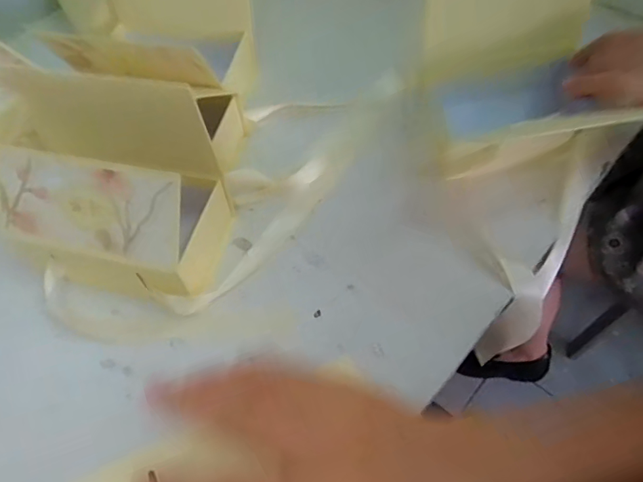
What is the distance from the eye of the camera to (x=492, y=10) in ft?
1.573

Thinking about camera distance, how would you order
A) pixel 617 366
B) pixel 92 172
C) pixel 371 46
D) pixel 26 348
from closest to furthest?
pixel 92 172 < pixel 26 348 < pixel 371 46 < pixel 617 366

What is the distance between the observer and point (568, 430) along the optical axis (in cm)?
29.9

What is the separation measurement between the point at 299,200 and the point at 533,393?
895 mm

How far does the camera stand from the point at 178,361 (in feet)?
1.302

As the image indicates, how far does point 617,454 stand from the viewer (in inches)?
11.30

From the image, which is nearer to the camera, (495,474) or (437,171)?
(495,474)

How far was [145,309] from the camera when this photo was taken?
16.54 inches

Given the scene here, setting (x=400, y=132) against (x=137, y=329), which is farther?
(x=400, y=132)

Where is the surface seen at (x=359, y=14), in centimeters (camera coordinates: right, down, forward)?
(4.8, -29.4, 65.0)

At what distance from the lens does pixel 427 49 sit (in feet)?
1.610

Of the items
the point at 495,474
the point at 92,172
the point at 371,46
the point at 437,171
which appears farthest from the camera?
the point at 371,46

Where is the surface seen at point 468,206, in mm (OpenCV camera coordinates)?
(133, -31, 452)

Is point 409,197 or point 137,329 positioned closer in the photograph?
point 137,329

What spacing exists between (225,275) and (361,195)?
0.495 feet

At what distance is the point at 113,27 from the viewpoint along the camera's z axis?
0.574m

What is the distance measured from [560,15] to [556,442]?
0.396 metres

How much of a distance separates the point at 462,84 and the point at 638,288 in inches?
15.96

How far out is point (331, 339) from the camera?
0.401 meters

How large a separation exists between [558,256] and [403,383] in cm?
19.9

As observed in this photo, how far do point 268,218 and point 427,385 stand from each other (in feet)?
0.680

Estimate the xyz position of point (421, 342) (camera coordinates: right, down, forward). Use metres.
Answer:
(0.079, 0.081, 0.393)

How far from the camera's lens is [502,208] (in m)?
0.452
